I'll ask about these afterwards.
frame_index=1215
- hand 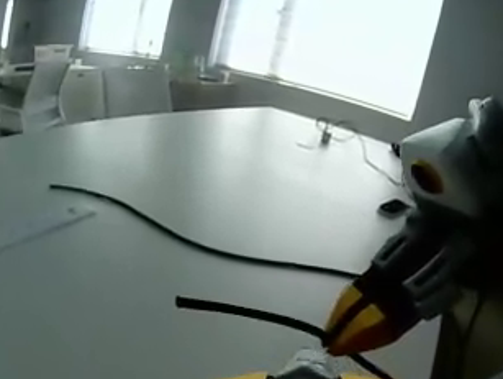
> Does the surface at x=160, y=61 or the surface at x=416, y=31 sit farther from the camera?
The surface at x=160, y=61
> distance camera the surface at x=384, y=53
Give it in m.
About 2.25 metres
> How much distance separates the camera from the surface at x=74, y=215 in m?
About 0.56 metres
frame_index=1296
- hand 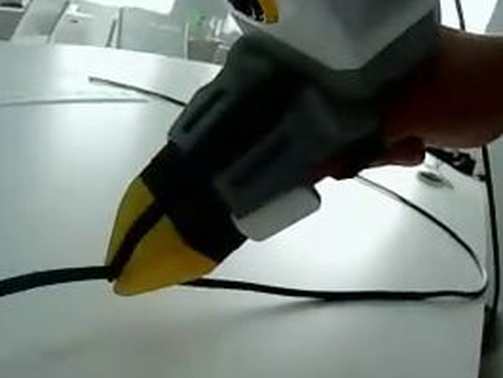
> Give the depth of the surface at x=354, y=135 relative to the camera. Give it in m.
About 0.14 metres
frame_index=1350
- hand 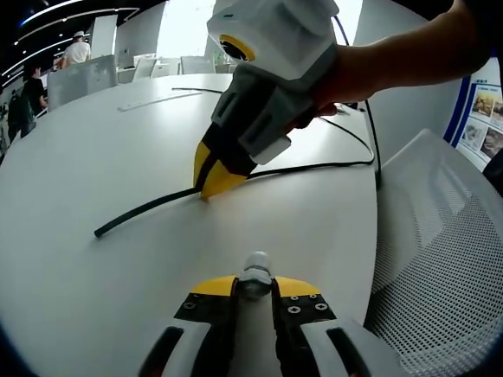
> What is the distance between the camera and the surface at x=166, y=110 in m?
About 0.38 metres
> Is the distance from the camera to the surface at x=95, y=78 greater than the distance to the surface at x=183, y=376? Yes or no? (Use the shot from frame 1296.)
Yes
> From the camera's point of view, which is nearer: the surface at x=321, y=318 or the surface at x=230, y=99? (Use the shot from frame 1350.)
The surface at x=321, y=318
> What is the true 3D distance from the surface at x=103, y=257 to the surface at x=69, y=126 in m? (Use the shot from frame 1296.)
About 0.26 metres
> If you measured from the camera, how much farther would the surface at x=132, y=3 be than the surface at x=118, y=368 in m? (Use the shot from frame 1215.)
About 3.34 metres
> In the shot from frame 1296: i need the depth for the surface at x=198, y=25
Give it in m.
About 3.25 metres
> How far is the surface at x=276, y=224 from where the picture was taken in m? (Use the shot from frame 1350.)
About 0.18 metres
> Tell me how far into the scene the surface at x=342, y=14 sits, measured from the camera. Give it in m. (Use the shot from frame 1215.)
About 2.35 metres
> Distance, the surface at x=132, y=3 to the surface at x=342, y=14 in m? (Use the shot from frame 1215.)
About 2.68 metres
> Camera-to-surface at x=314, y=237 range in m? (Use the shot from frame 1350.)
About 0.17 metres
